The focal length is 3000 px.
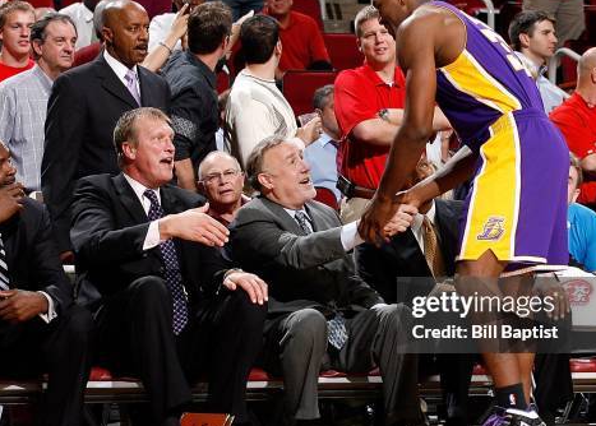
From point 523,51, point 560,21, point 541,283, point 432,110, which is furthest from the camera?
point 560,21

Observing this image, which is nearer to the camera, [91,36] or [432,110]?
[432,110]

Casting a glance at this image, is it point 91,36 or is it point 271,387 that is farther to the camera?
point 91,36

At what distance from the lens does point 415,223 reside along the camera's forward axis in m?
12.8

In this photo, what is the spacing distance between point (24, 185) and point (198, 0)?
499cm

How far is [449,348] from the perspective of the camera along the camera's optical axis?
1213 centimetres

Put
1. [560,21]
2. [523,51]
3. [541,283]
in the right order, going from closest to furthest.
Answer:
1. [541,283]
2. [523,51]
3. [560,21]

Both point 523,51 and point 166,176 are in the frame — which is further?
point 523,51

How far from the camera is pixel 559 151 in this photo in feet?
35.2

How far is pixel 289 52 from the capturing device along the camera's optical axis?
2096 centimetres

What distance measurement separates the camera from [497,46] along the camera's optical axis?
35.3 ft

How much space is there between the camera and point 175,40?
51.6 ft

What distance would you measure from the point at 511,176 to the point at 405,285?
228cm

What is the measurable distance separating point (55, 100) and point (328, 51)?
31.3ft

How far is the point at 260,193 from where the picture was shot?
491 inches

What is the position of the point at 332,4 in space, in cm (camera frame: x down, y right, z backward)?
(-176, 29, -2527)

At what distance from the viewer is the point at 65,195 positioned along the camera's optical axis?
41.5 feet

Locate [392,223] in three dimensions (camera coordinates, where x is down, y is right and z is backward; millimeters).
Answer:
(40, 347, -11036)

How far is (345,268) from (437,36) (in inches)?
90.4

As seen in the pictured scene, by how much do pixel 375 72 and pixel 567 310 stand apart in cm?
207

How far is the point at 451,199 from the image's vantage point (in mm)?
14299

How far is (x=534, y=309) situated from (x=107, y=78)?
2.61 metres

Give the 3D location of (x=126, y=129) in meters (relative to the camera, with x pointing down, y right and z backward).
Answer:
(-0.33, -0.67, -11.77)
